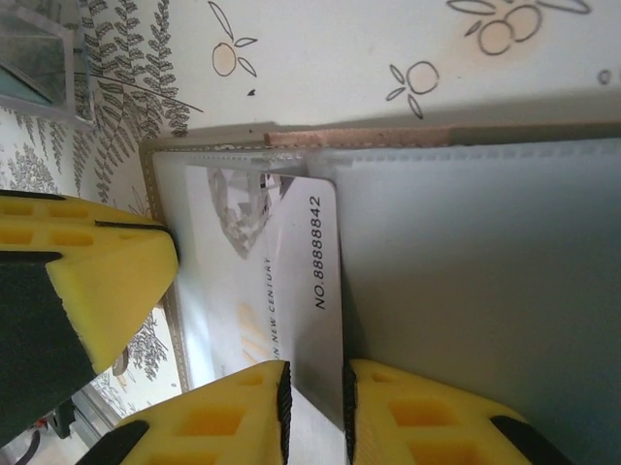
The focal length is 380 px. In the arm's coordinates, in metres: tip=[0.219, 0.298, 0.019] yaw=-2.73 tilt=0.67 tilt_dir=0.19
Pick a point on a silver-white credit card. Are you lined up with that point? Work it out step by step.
Silver-white credit card: pixel (281, 262)
Where the gripper would land if it went straight down: (318, 376)
Error right in the picture: about -0.011 m
Error up in the picture: about 0.028 m
Picture right, in the arm's axes = (cos(yaw), sin(yaw)) = (cos(-2.73), sin(-2.73)) = (-0.916, -0.400)
Picture up, in the arm's axes = (-sin(yaw), cos(yaw)) = (0.400, -0.916)
Move = error right * picture right + error up * picture up = -0.011 * (-0.916, -0.400) + 0.028 * (0.400, -0.916) = (0.021, -0.021) m
New position = tip + move = (0.219, 0.298) + (0.021, -0.021) = (0.240, 0.277) m
Distance to move = sqrt(0.021^2 + (-0.021)^2) = 0.030 m
Lined up (within 0.02 m)? 0.030 >= 0.02, so no
